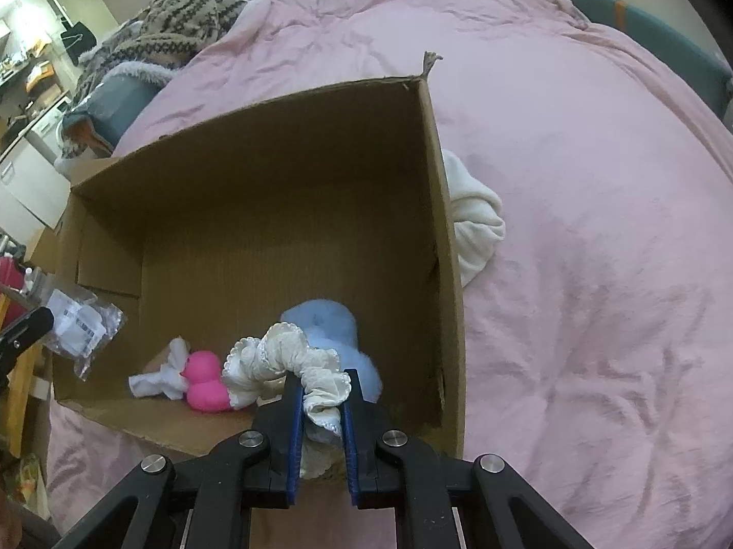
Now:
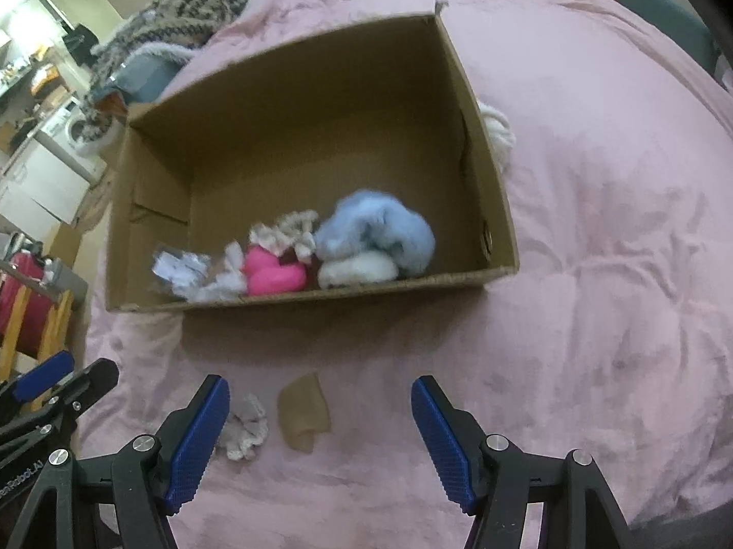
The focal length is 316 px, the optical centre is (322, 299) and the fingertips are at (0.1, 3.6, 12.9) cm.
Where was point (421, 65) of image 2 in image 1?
[400, 138]
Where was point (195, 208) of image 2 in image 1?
[147, 281]
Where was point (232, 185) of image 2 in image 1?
[182, 261]
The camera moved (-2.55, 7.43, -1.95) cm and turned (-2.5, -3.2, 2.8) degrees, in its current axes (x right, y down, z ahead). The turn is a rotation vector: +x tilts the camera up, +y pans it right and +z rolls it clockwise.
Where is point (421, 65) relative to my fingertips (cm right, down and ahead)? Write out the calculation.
Match in image 1: (400, 138)
Lens distortion: too large to triangulate
Depth ≈ 18.7 cm
Right of the camera ≈ 7.7 cm
Down from the camera ≈ -18.2 cm
Offset = (right, down, depth) − fingertips = (7.7, -18.2, 18.7) − (0.1, 3.6, 12.9) = (7.6, -21.8, 5.8) cm
Is that point where the fingertips would close? no
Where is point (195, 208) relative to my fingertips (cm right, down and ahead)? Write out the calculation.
Match in image 1: (147, 281)
Lens distortion: too large to triangulate
Depth ≈ 31.2 cm
Right of the camera ≈ -13.7 cm
Down from the camera ≈ -9.8 cm
Offset = (right, down, depth) − fingertips = (-13.7, -9.8, 31.2) − (0.1, 3.6, 12.9) = (-13.8, -13.4, 18.3) cm
Is that point where the fingertips would close? no
